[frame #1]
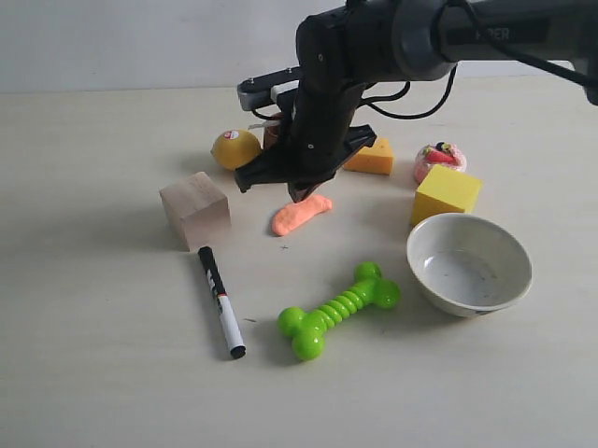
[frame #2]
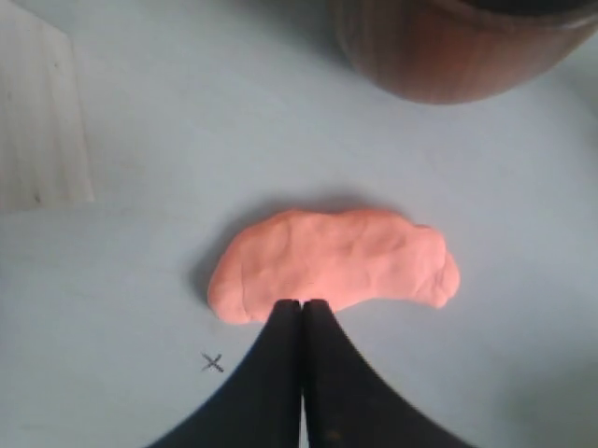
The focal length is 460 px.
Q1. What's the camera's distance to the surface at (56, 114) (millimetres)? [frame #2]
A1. The estimated depth of the surface at (56, 114) from the camera is 155 millimeters.

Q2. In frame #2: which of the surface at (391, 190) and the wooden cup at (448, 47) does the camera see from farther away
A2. Of the surface at (391, 190) and the wooden cup at (448, 47), the camera is farther from the surface at (391, 190).

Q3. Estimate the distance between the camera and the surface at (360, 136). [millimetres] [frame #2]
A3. The camera's distance to the surface at (360, 136) comes out to 170 millimeters.

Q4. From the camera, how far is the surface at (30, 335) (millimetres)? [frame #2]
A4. The distance from the camera to the surface at (30, 335) is 178 millimeters.

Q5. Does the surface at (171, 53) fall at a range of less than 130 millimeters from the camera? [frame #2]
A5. no

